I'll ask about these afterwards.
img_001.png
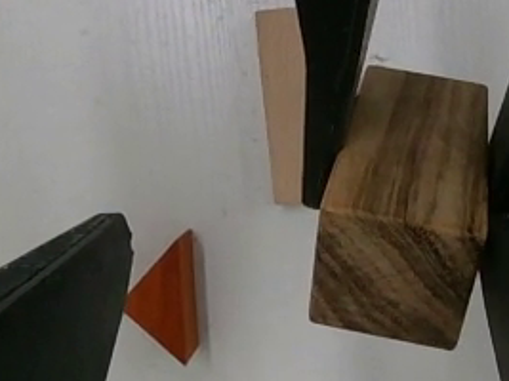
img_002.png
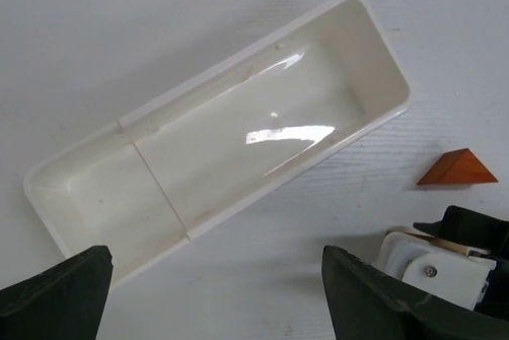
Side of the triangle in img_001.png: left.
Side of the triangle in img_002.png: right.
